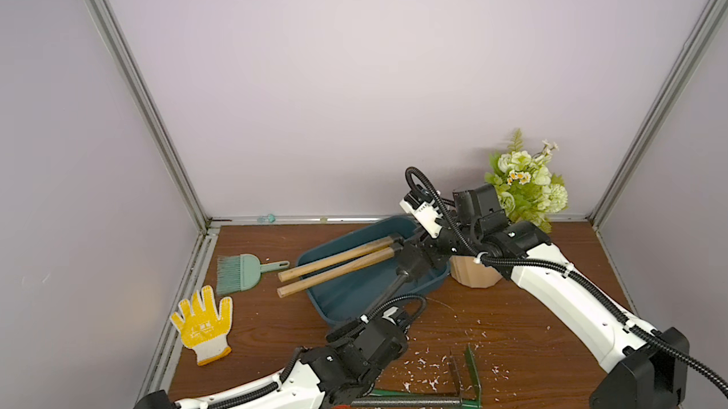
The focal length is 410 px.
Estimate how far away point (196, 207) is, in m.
1.21
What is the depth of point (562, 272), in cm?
54.8
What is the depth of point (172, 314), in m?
1.08
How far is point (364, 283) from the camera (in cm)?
110.7
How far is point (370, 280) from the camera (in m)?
1.11
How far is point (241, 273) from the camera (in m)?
1.11
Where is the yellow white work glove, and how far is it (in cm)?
(205, 330), 100.1 cm
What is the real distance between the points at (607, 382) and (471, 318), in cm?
53.7
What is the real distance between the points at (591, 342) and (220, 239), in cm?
102.2
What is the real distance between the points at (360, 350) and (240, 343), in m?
0.47
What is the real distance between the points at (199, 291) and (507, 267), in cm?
81.9
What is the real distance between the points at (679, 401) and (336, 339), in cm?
49.7
